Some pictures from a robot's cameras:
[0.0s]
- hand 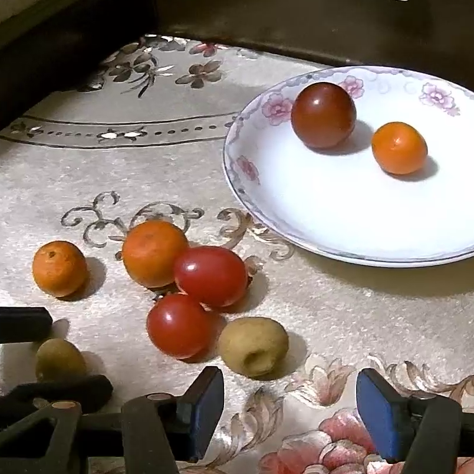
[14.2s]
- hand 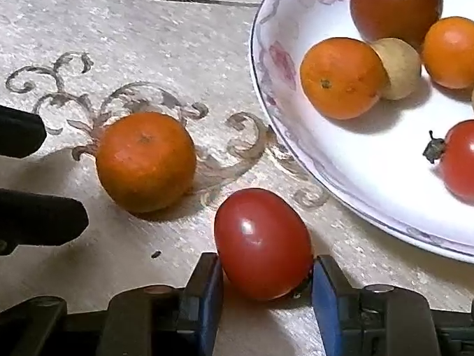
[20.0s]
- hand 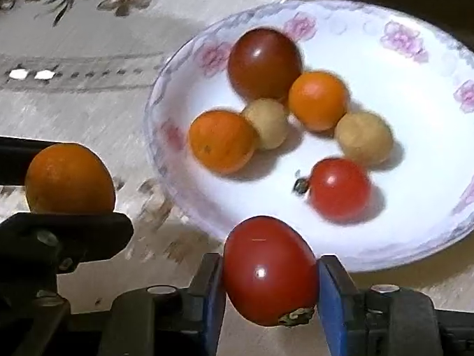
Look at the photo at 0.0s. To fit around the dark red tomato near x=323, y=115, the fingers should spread 4 cm.
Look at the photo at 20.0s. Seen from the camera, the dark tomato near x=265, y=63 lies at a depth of 26 cm.
